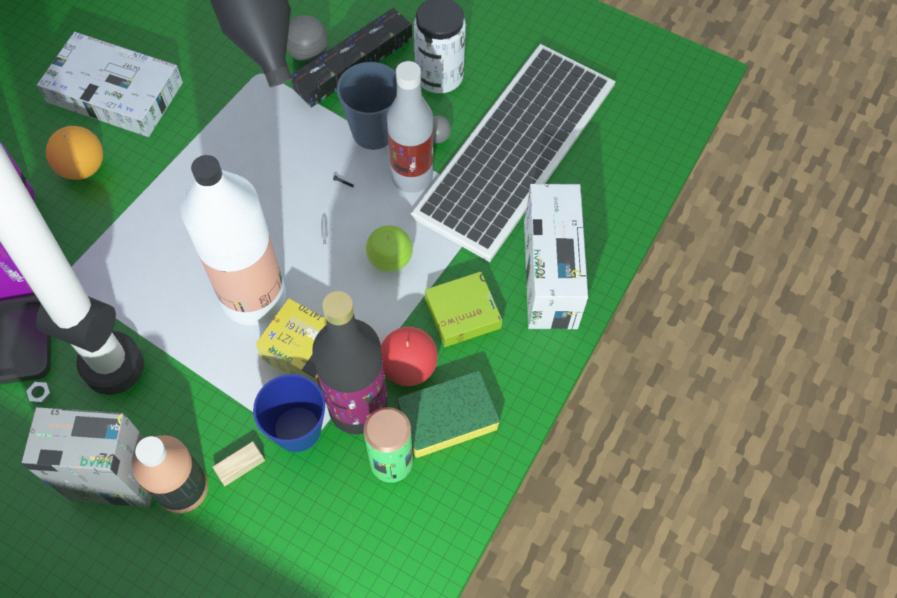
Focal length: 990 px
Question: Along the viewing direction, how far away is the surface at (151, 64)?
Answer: Maybe 1.44 metres.

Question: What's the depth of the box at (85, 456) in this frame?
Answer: 1.06 metres from the camera.

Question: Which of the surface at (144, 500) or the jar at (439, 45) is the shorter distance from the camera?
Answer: Closer: the surface at (144, 500)

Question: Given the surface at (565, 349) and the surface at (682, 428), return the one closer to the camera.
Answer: The surface at (565, 349) is nearer the lens.

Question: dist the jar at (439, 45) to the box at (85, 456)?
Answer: roughly 0.72 metres

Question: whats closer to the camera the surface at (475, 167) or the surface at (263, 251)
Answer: The surface at (263, 251) is the nearer one.

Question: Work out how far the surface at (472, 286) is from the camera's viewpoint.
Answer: Maybe 1.31 metres.

